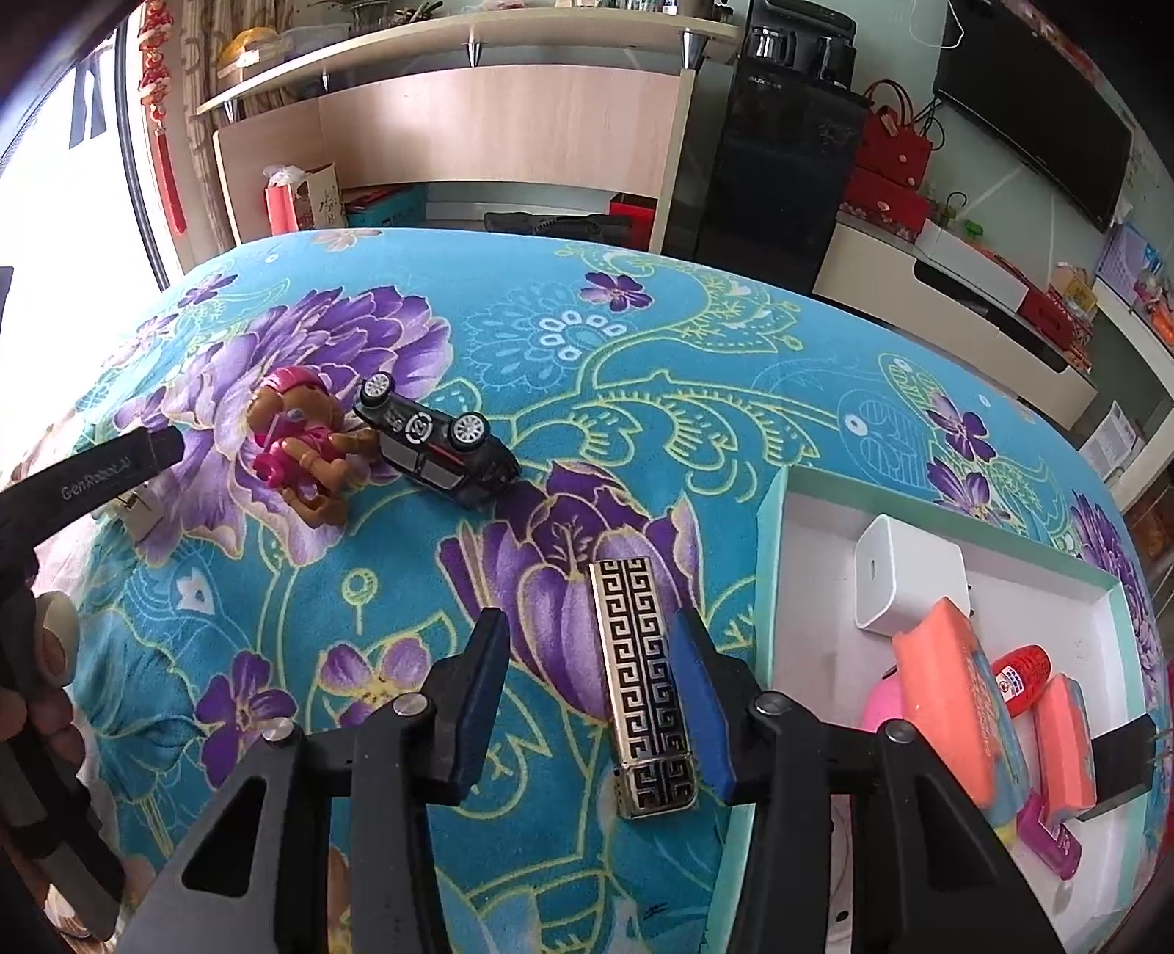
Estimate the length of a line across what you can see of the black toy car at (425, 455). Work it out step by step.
True span ≈ 2.4 cm
Opposite edges: (413, 478), (448, 415)
Span in the image = √((448 − 413)² + (478 − 415)²) = 72 px
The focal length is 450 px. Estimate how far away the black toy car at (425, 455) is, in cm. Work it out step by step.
Depth = focal length × true span ÷ span in the image = 450 × 2.4 ÷ 72 = 15.0 cm
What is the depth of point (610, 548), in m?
0.16
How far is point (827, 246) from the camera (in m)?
0.89
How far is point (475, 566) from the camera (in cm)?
14.9
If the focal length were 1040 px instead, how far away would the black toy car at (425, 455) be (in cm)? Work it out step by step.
Depth = focal length × true span ÷ span in the image = 1040 × 2.4 ÷ 72 = 34.7 cm
